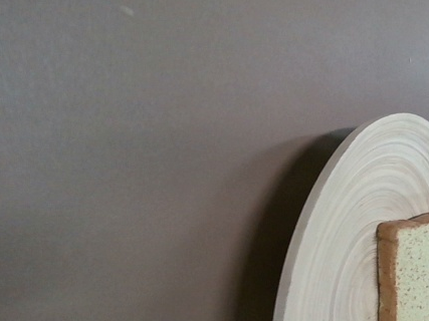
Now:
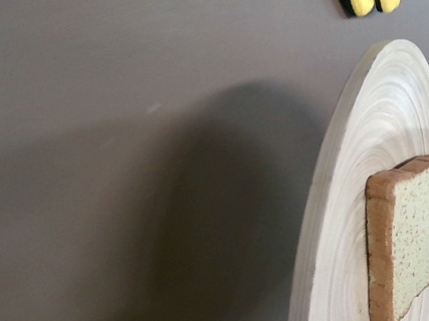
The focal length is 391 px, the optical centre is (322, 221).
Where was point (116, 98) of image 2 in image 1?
[401, 51]
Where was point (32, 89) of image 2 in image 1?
[385, 38]
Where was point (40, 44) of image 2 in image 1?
[389, 21]
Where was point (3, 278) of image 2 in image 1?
[370, 111]
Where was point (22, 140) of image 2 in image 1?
[380, 58]
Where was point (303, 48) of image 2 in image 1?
out of view
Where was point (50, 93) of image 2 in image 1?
[388, 42]
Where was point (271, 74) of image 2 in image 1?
out of view
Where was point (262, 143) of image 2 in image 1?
out of view
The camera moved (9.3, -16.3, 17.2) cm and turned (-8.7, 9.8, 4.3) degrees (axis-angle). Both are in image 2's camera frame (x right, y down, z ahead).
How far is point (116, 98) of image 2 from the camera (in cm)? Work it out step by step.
Match in image 1: (401, 51)
Lens distortion: small
Without the rotation = (401, 51) rotated by (8.7, -9.8, -4.3) degrees = (321, -25)
Disparity in x = 321 - 116 = 205 px
Pixels from centre = 321 - 322 = -1 px
Depth = (focal length * move right - pixels from centre * move ahead) / disparity = (391 * 9.3 - (-1) * 17.2) / 205 = (3636.3 - (-17.2)) / 205 = 3653.5 / 205 = 17.8 cm
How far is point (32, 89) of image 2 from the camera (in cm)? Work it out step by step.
Match in image 1: (385, 38)
Lens distortion: small
Without the rotation = (385, 38) rotated by (8.7, -9.8, -4.3) degrees = (303, -40)
Disparity in x = 303 - 32 = 271 px
Pixels from centre = 303 - 322 = -19 px
Depth = (focal length * move right - pixels from centre * move ahead) / disparity = (391 * 9.3 - (-19) * 17.2) / 271 = (3636.3 - (-326.8)) / 271 = 3963.1 / 271 = 14.6 cm
